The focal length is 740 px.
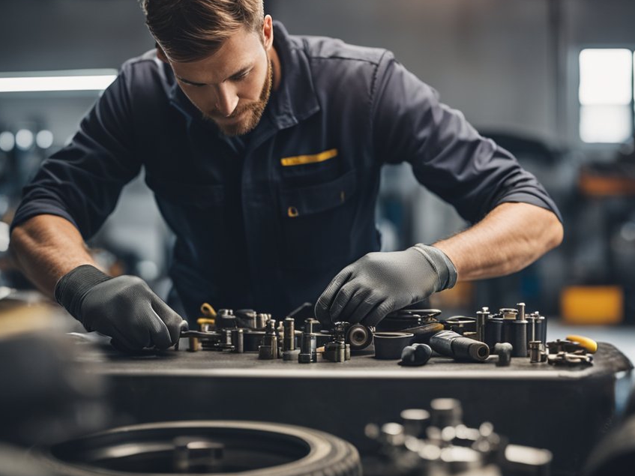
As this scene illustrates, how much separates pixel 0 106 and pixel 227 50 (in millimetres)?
7602

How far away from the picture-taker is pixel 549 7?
7807 mm

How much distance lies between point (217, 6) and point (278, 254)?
1.84ft

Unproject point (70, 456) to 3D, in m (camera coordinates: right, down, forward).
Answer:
(-0.22, 0.20, 0.66)

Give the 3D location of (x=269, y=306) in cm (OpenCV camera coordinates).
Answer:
(-11, 15, 163)

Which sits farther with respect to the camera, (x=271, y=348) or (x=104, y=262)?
(x=104, y=262)

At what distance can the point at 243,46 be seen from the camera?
136cm

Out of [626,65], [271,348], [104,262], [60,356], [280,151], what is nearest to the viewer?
[60,356]

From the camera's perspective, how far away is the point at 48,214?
154 cm

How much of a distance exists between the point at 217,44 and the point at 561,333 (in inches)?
226

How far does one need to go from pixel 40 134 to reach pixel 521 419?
311 inches

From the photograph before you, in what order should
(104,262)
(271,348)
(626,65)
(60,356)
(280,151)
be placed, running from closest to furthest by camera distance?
(60,356) < (271,348) < (280,151) < (104,262) < (626,65)

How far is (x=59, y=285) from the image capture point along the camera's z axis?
1283mm

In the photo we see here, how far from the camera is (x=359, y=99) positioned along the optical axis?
5.20 ft

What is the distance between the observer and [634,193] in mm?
7342

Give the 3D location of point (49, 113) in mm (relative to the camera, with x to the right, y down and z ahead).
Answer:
(-2900, -1345, 7976)

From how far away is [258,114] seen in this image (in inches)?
60.3

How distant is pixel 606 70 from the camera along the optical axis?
7.83 metres

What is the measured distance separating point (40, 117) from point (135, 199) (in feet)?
4.44

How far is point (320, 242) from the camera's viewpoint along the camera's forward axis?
5.44ft

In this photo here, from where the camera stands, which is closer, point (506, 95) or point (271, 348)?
point (271, 348)

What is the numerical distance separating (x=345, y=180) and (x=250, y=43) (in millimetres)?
396

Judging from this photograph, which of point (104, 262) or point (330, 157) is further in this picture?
point (104, 262)
